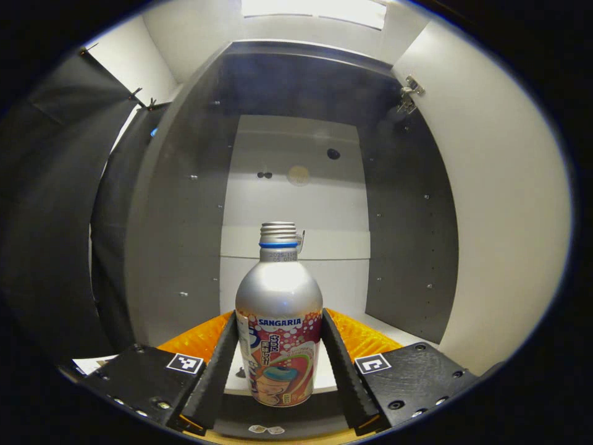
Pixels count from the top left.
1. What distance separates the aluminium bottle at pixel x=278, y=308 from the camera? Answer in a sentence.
From where the picture was taken, the aluminium bottle at pixel x=278, y=308 is about 10.0 cm away.
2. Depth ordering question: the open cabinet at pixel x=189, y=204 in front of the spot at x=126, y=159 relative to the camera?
Yep
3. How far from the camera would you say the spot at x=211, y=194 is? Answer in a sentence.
From the lens, the spot at x=211, y=194 is about 30.6 cm away.
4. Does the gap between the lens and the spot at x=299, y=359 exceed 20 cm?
Nope
